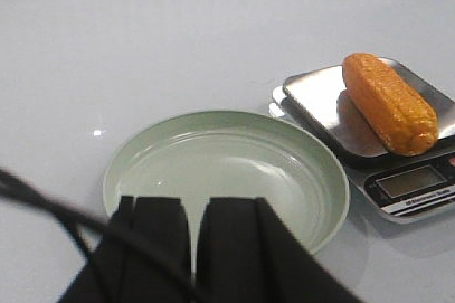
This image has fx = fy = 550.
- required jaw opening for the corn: 0.05 m
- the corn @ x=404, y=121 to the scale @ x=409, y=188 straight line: 0.05 m
